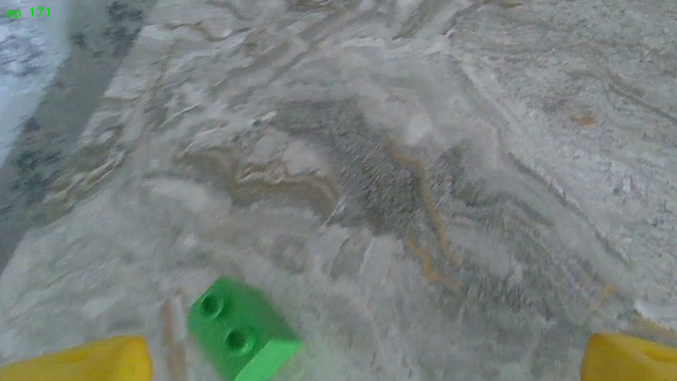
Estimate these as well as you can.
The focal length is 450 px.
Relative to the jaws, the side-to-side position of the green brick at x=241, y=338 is 4.1 cm to the left.
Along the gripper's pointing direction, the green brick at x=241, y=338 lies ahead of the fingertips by 4.6 cm.
